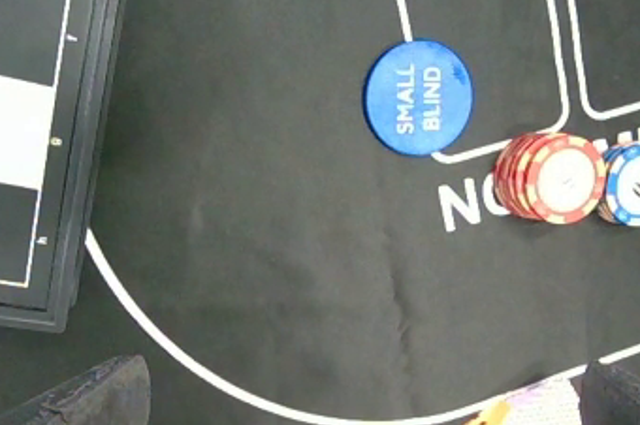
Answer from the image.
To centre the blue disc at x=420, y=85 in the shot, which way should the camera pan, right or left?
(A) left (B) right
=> B
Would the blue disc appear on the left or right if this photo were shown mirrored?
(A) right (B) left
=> B
